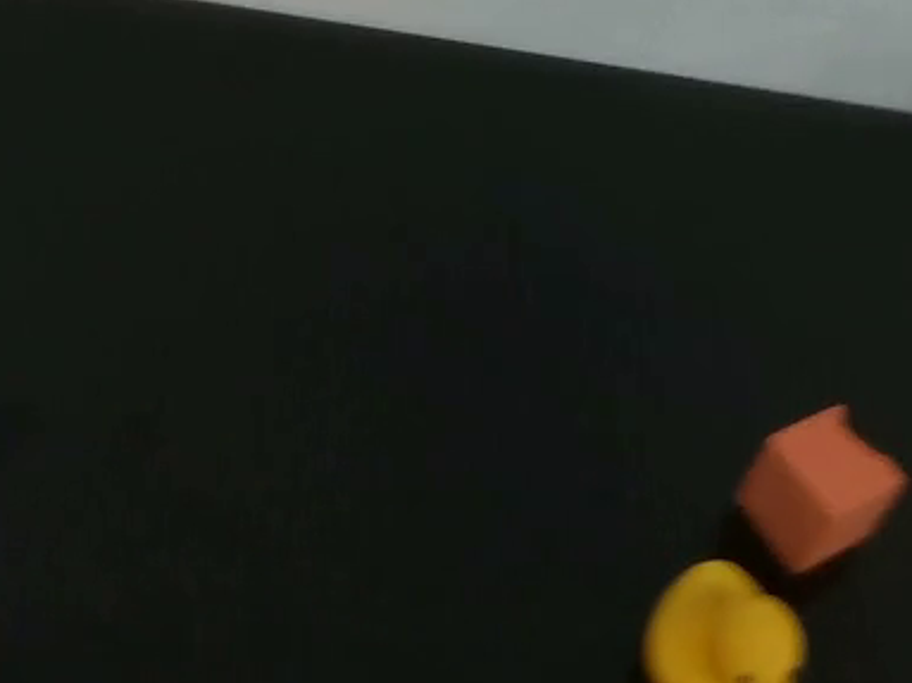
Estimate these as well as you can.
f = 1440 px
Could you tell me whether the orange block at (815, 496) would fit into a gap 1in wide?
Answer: No
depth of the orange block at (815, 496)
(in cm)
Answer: About 50.6cm
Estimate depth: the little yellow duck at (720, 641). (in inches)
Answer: About 18.0in
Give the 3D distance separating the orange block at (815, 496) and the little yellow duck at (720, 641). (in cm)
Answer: About 6.8cm
